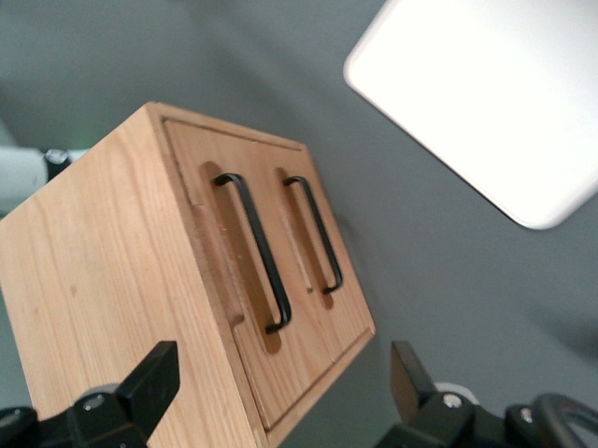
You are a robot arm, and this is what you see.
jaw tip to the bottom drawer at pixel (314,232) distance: 370 mm
